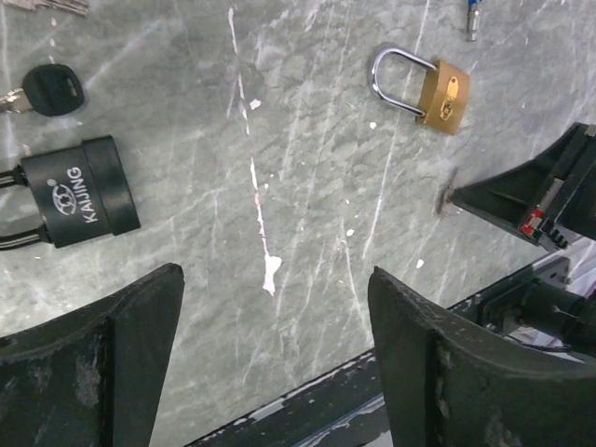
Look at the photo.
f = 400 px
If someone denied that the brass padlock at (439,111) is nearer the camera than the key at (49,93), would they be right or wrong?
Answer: right
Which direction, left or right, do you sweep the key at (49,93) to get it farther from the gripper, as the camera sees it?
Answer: left
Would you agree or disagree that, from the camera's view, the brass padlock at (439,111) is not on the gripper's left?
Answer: agree
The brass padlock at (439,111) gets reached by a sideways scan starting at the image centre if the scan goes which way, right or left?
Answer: right
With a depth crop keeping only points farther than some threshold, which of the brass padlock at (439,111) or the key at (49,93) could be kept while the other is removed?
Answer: the brass padlock
